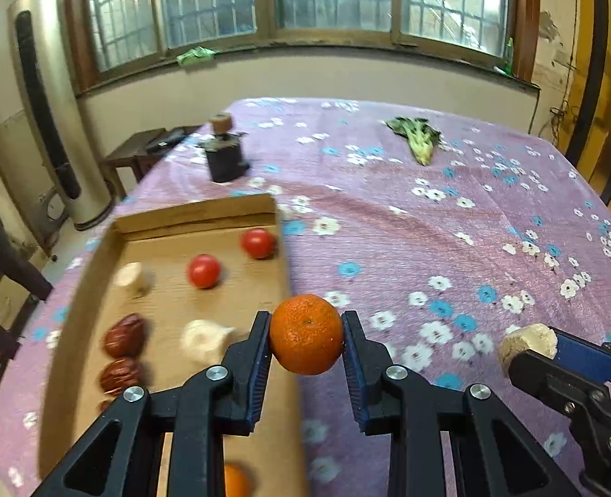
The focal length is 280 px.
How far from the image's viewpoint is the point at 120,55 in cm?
127.6

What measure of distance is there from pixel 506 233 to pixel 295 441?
0.319 meters

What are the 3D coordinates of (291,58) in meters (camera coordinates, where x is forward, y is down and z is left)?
(1.099, -0.885, 0.065)

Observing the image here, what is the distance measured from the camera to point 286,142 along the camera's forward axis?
47.4cm

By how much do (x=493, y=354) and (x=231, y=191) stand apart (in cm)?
35.0

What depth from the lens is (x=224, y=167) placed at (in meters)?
0.373

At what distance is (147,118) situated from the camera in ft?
4.526

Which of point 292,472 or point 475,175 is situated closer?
point 292,472

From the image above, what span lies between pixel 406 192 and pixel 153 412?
36.2 centimetres

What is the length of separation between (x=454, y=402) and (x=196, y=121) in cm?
164.7

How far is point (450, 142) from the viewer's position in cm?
48.2

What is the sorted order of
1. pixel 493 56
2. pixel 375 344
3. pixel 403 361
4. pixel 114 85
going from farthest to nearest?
pixel 114 85, pixel 493 56, pixel 403 361, pixel 375 344

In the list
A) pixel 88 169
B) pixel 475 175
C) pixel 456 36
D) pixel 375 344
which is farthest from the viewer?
pixel 88 169

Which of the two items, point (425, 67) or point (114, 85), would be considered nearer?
point (425, 67)

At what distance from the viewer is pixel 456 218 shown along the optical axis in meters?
0.313

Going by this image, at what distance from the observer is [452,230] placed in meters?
0.296

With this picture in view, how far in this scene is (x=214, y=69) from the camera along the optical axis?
1166mm

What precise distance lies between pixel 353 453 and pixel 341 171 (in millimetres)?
348

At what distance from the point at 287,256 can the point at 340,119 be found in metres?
0.399

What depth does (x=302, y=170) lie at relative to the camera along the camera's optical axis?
0.401m

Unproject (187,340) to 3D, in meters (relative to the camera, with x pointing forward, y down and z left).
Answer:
(0.179, 0.065, 0.083)

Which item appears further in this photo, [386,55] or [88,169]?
[88,169]

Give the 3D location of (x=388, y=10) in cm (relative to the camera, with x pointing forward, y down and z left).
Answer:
(98.8, -119.0, -41.6)
